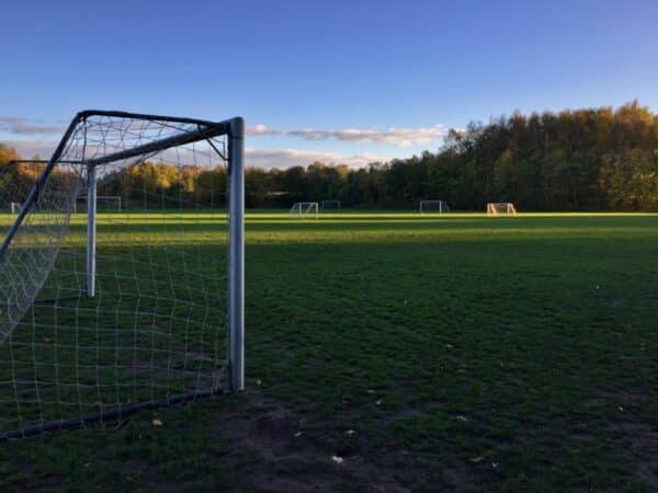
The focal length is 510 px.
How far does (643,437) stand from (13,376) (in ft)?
16.7

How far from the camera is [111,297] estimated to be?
27.3ft

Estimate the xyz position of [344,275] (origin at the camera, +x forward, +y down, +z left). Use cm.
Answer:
(1096, 62, -34)

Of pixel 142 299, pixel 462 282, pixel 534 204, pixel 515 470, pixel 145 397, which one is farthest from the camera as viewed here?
pixel 534 204

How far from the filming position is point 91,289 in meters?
8.23

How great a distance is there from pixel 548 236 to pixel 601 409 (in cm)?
2015

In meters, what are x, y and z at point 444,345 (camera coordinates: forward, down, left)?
(5.76, 1.11, -1.30)

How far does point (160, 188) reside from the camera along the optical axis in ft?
25.1

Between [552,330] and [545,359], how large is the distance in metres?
1.34

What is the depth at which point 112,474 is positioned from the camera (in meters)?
2.96

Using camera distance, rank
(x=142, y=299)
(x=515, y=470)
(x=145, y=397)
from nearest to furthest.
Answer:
(x=515, y=470)
(x=145, y=397)
(x=142, y=299)

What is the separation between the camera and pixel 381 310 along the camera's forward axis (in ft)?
24.7

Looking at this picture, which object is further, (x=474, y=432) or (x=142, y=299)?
(x=142, y=299)

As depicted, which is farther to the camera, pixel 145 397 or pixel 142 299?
pixel 142 299

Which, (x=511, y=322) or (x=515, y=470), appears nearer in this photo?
(x=515, y=470)

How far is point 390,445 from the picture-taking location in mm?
3389

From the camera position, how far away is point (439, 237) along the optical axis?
21.8 meters

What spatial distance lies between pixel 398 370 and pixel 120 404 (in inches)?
97.1

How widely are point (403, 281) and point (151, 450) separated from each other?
24.4 ft

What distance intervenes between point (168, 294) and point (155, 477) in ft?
20.2

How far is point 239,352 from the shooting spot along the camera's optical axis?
14.4 ft

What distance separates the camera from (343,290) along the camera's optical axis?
9.12 metres

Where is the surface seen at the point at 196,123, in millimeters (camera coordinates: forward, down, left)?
(4195, -1008, 1080)
